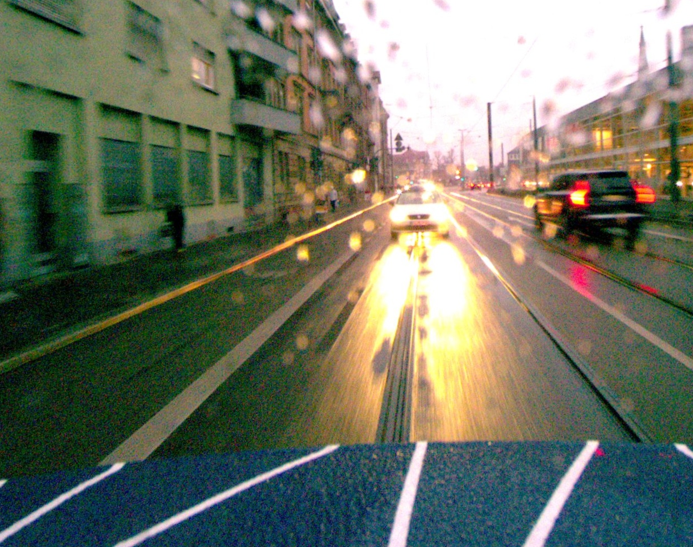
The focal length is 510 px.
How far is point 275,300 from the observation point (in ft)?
27.0

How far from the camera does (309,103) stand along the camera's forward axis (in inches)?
1196

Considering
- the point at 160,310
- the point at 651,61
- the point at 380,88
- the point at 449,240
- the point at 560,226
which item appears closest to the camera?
the point at 160,310

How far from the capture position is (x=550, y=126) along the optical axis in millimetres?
46741

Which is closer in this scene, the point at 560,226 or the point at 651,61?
the point at 560,226

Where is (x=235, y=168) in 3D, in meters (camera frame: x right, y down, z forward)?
(-4.01, -4.01, 19.41)

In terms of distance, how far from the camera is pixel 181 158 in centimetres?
1520

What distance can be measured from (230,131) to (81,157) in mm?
7973

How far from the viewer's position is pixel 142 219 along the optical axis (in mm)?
13224

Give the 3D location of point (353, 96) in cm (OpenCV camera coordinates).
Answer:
(82, -1780, 4910)

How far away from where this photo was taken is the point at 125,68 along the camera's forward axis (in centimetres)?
1227

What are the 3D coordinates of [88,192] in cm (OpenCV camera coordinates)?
(-522, -177, 1126)

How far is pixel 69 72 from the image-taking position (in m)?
10.5

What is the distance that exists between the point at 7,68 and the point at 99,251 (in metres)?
4.01

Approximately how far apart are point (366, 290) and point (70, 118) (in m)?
7.24

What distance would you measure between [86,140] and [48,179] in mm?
1079

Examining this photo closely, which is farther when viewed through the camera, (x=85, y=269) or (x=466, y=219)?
(x=466, y=219)

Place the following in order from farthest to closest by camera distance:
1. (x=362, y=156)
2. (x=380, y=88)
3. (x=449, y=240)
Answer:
(x=380, y=88) → (x=362, y=156) → (x=449, y=240)

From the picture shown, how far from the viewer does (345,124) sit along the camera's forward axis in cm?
4347

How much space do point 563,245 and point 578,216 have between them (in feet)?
3.91

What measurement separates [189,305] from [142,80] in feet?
24.3

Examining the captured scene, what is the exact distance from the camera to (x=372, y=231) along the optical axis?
61.4 feet

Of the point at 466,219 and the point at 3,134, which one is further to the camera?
the point at 466,219
